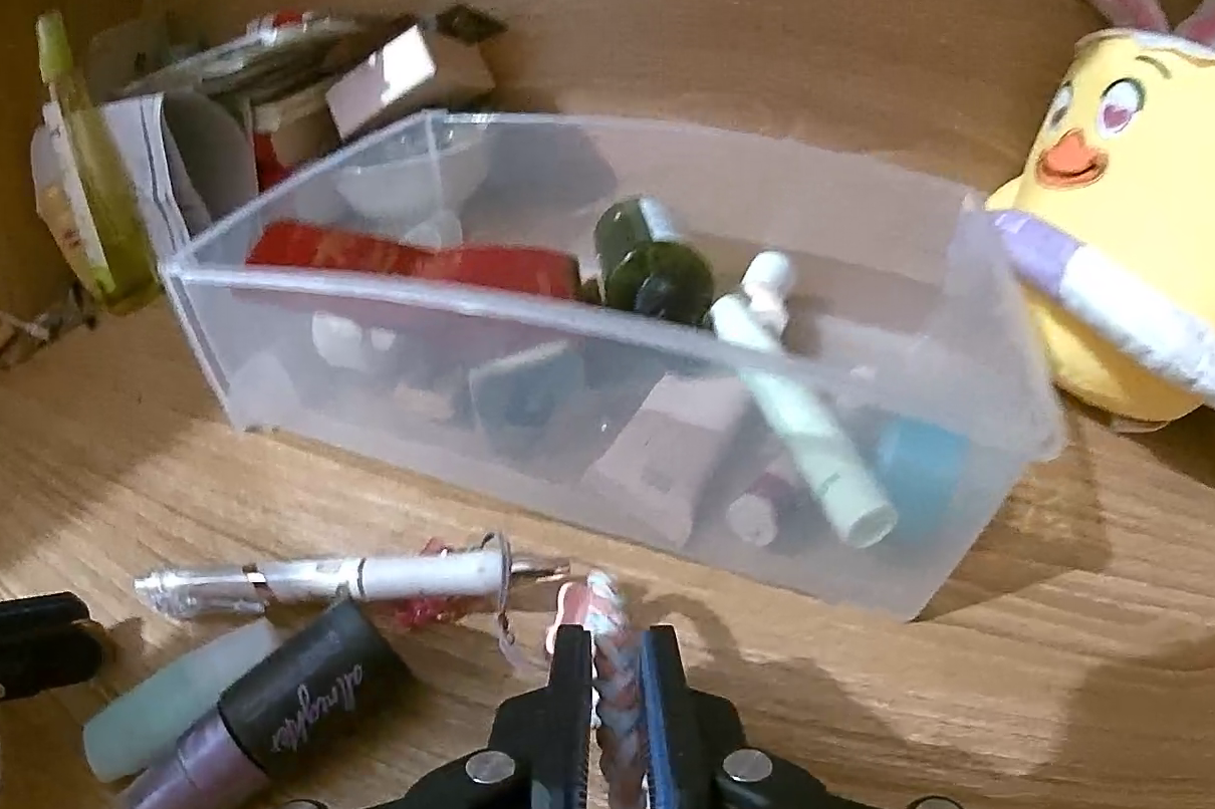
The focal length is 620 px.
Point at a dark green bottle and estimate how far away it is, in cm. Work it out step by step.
Location: (654, 273)
Edges: (603, 272), (700, 254)
Span in pixels = √((700 - 603)² + (272 - 254)²) = 99 px
True span ≈ 3.6 cm
Distance from the camera = focal length × true span / span in pixels = 620 × 3.6 / 99 = 22.5 cm
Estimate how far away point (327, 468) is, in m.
0.203
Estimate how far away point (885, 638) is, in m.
0.154
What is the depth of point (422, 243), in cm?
28.1
